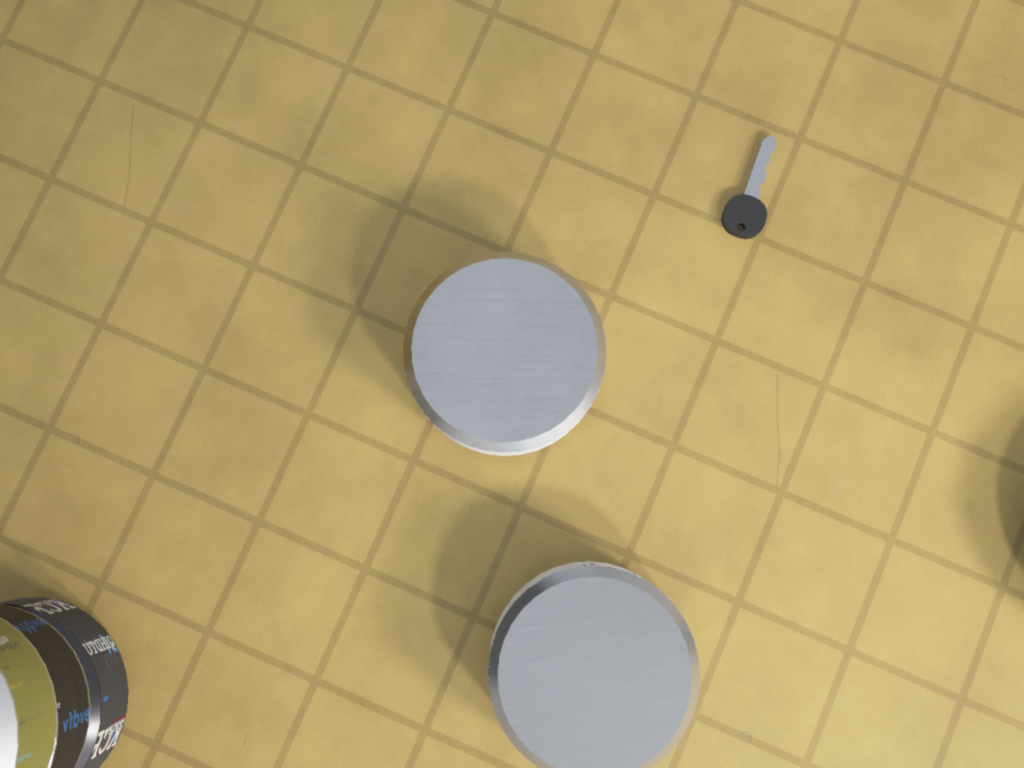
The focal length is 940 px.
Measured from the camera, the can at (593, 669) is 372 mm away.
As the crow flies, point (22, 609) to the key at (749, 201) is 355 mm.
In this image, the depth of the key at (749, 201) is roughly 427 mm.
